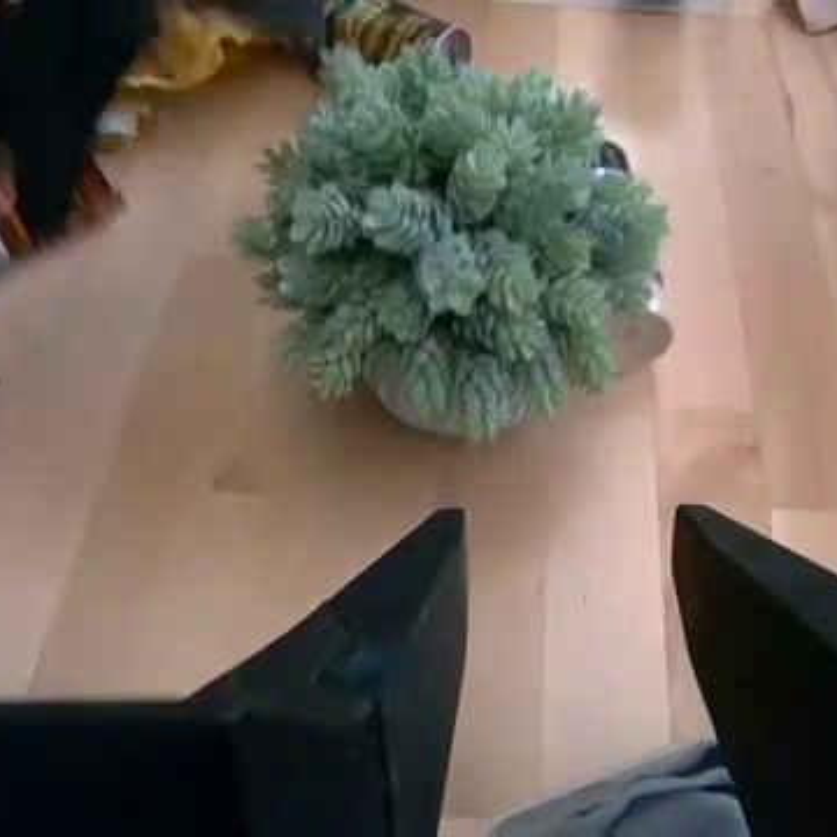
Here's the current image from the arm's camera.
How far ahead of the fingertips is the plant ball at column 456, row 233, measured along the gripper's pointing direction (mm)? About 147 mm along the axis.
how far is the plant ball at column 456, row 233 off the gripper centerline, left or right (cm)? Around 2.1 cm left.
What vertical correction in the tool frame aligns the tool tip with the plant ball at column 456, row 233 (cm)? Go 2.6 cm up.
